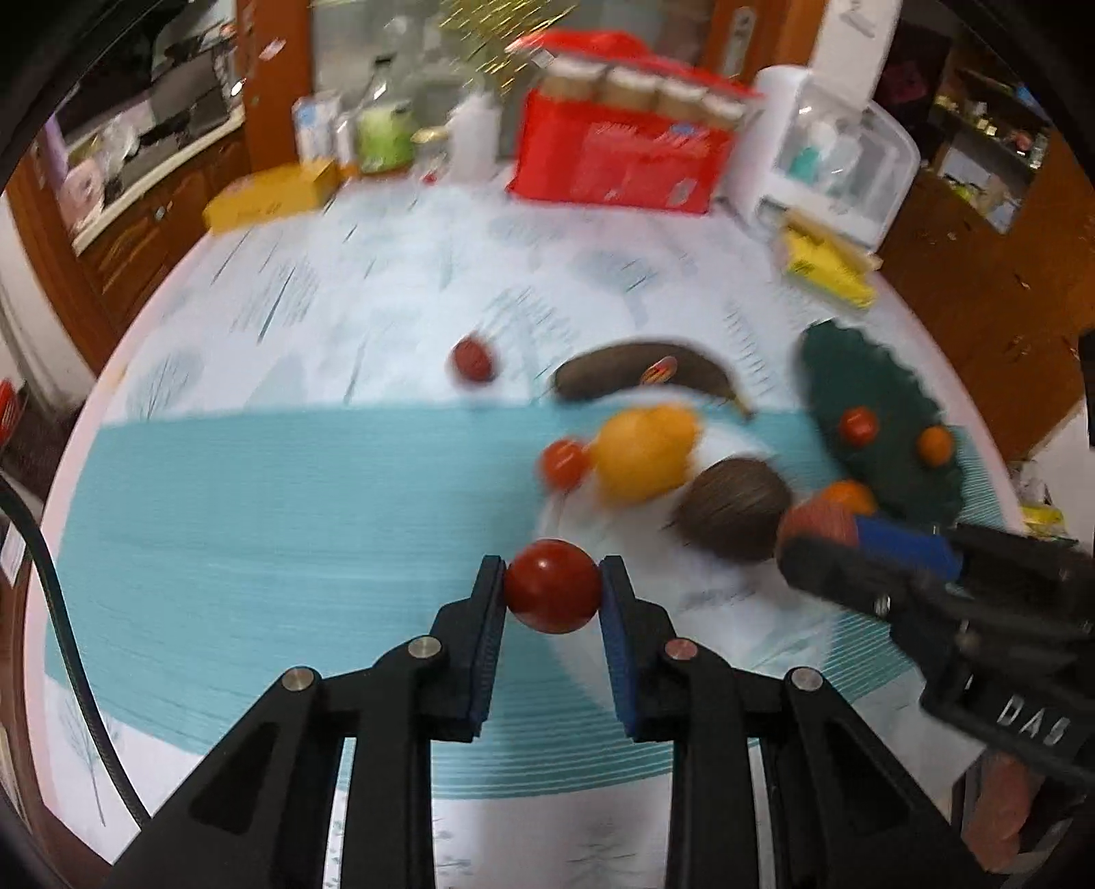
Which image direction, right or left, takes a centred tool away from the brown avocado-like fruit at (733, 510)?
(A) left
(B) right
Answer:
(A)
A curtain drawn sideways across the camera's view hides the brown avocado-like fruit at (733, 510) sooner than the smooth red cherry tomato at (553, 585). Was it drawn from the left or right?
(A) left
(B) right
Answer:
(B)
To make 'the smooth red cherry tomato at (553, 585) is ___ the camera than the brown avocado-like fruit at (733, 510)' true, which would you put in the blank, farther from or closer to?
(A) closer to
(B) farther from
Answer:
(A)
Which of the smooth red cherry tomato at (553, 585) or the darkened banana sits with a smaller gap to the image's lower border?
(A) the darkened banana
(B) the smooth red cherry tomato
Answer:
(B)
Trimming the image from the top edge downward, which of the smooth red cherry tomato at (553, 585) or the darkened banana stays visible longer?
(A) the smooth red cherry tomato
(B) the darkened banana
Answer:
(A)
